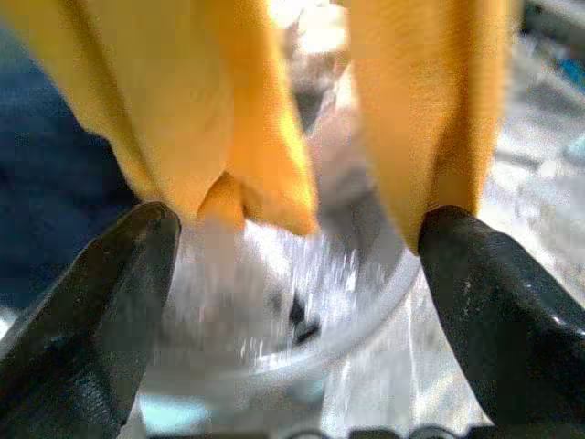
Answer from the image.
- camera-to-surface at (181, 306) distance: 211 mm
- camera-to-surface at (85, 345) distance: 58 mm
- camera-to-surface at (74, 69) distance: 69 mm
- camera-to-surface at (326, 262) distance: 289 mm
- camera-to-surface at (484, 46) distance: 65 mm
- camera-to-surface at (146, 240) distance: 77 mm
